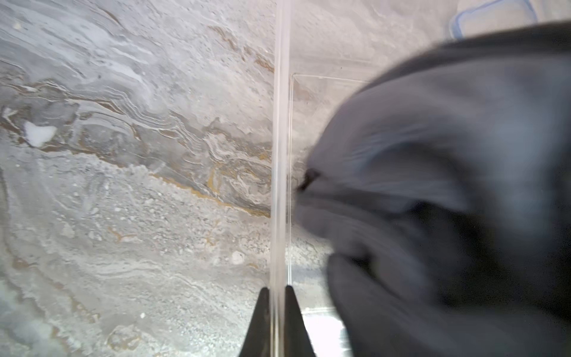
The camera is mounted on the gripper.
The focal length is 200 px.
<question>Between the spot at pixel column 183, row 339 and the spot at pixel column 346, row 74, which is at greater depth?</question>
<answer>The spot at pixel column 346, row 74 is the farther one.</answer>
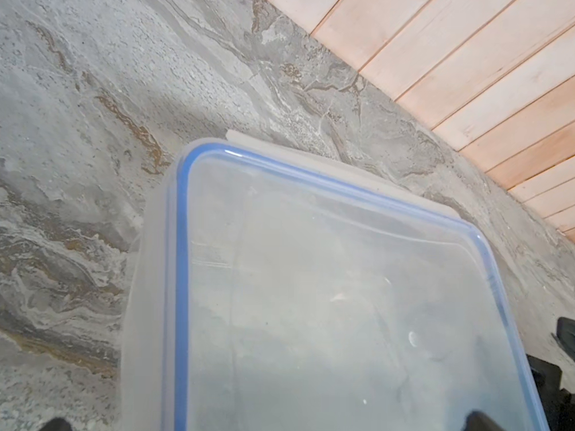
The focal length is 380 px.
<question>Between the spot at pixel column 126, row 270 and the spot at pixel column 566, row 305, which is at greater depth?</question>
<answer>The spot at pixel column 566, row 305 is the farther one.</answer>
